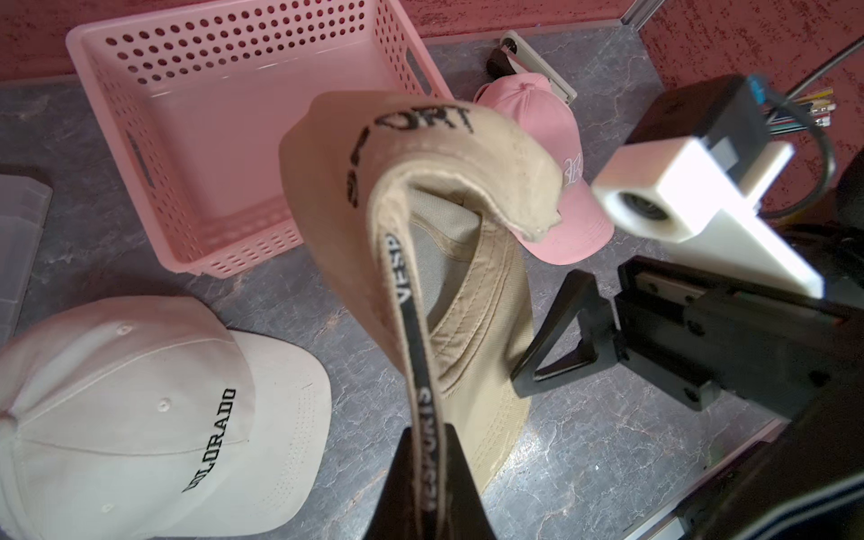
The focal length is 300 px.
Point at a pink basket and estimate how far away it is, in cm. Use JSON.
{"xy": [234, 47], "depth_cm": 37.0}
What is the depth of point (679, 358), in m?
0.165
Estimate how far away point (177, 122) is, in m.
0.367
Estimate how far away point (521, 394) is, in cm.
18.6
